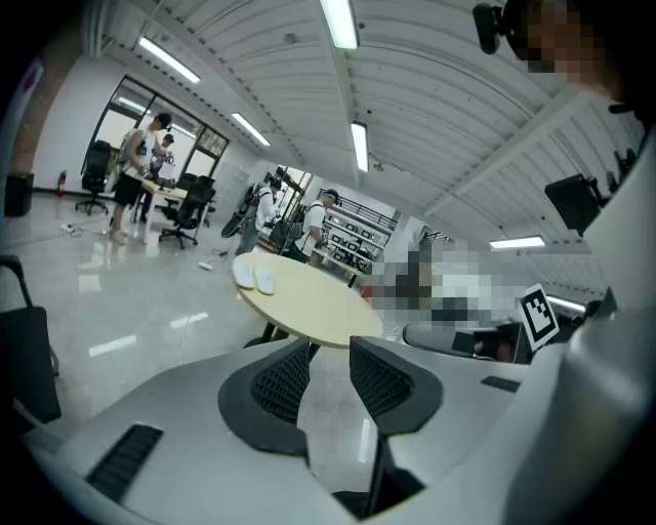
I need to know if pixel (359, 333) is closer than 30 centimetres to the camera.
Nope.
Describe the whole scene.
This is a wide-angle view of a bright indoor workspace with a shiny floor and long ceiling lights. A rounded table with a pair of slippers on it stands in front of the gripper. Several people, office chairs and a set of shelves are further back.
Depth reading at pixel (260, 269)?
The depth is 78.4 centimetres.
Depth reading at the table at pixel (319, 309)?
74.4 centimetres or so.
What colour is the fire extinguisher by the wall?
The fire extinguisher is red.
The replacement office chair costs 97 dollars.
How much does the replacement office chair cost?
97 dollars
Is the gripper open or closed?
The gripper is open, with a gap between its two jaws.
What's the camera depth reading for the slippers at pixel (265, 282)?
The camera is 69.4 centimetres from the slippers at pixel (265, 282).
